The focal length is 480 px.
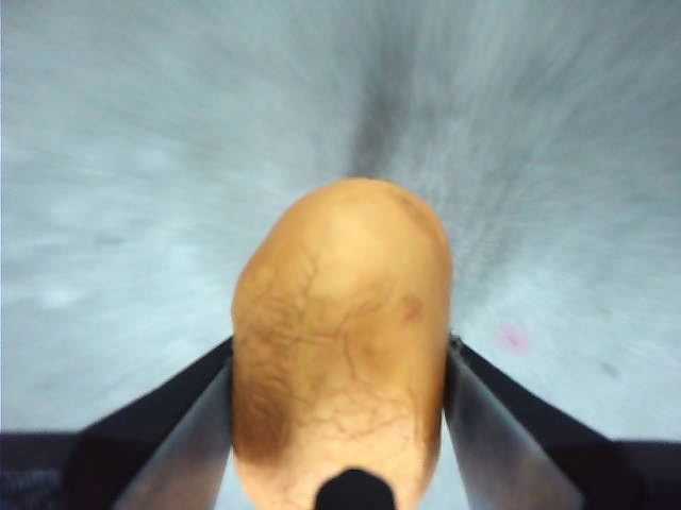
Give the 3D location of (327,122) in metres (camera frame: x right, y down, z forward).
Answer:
(-0.008, -0.046, 0.167)

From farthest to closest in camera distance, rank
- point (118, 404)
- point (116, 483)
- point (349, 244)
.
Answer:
point (118, 404) → point (349, 244) → point (116, 483)

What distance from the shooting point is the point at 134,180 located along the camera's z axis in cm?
18.2

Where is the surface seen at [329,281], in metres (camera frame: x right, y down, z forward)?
(-0.004, 0.005, 0.093)

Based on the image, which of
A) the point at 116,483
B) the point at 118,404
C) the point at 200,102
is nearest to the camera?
the point at 116,483

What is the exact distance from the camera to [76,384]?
216mm

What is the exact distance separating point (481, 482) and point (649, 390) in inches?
4.66

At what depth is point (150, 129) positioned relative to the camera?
175 millimetres

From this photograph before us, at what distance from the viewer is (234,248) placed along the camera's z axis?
0.186 meters

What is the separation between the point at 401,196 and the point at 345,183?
0.013 m

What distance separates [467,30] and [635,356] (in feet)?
0.435

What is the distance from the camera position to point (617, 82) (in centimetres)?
15.2

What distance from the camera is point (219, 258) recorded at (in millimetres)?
189

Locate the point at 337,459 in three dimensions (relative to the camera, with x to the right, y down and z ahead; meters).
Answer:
(-0.002, 0.040, 0.092)

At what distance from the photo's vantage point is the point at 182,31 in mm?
162

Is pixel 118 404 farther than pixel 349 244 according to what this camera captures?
Yes

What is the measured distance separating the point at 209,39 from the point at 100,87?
0.147ft

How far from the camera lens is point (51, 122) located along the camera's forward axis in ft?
0.587

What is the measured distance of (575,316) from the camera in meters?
0.178

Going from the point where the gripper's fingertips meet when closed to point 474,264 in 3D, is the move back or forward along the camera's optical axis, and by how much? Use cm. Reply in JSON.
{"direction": "forward", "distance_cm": 4.3}

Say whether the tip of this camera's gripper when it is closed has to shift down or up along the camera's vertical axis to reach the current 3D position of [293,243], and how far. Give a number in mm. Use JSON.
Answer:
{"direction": "up", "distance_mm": 28}

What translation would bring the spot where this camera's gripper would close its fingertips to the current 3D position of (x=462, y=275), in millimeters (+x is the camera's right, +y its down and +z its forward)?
(42, -18, 45)

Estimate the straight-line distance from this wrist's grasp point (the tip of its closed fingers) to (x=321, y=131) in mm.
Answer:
77

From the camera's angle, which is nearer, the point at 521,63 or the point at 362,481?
the point at 362,481

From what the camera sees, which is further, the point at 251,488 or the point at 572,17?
the point at 572,17

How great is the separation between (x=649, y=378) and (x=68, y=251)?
9.17 inches

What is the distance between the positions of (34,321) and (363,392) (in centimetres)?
18.1
